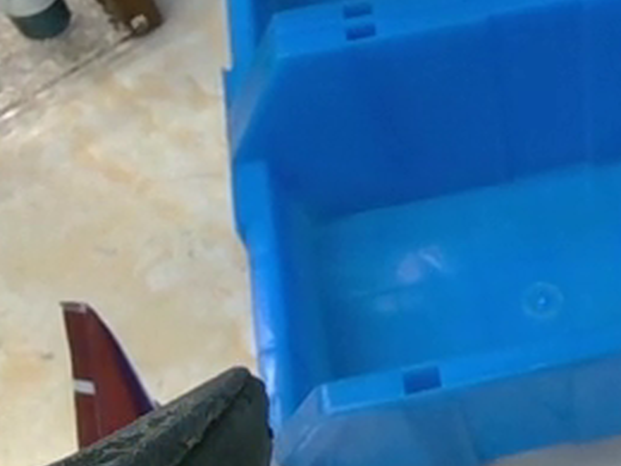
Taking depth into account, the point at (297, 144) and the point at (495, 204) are 0.095 metres apart.
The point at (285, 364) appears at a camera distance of 0.391 metres.
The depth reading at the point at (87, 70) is 0.562 metres.
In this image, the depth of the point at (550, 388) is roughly 0.343 metres.
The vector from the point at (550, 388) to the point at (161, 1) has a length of 0.330 metres.
